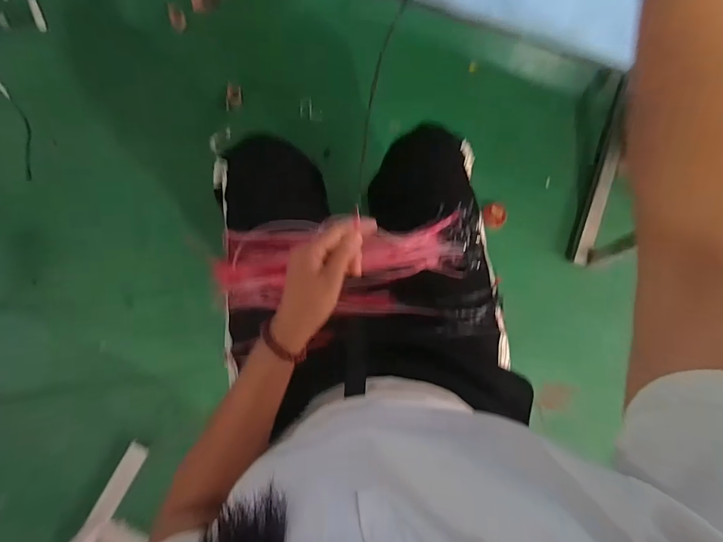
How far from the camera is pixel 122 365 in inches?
43.08

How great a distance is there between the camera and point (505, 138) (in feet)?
3.46

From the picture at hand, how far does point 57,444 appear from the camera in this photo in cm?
148.3

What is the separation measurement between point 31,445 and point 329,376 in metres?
1.67

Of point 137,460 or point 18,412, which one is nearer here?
point 137,460

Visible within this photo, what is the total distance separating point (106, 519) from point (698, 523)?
127.7 centimetres

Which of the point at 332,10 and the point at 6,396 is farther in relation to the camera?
the point at 6,396

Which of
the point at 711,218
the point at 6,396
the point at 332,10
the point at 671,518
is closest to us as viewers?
the point at 671,518

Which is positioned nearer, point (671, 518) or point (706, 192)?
point (671, 518)

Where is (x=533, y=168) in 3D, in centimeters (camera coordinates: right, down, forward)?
(47.7, -28.3, 103.3)

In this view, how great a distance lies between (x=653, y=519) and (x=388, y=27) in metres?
1.17

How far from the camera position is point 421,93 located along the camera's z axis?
1.09m

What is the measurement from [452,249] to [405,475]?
306mm

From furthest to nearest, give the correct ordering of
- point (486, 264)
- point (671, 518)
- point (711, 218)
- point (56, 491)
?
point (56, 491) > point (486, 264) > point (711, 218) > point (671, 518)

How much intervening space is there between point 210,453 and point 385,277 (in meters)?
0.27

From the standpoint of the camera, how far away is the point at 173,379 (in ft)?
3.50

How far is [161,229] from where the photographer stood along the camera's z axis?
1.08 meters

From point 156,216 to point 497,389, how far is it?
1.03 metres

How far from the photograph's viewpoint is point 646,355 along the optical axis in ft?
0.77

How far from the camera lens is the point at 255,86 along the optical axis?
1.04m

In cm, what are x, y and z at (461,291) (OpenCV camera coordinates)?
(13.3, 2.8, 49.6)

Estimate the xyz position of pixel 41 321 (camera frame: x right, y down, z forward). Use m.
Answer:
(-1.152, 0.182, 1.339)

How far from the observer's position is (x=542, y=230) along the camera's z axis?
1049 millimetres
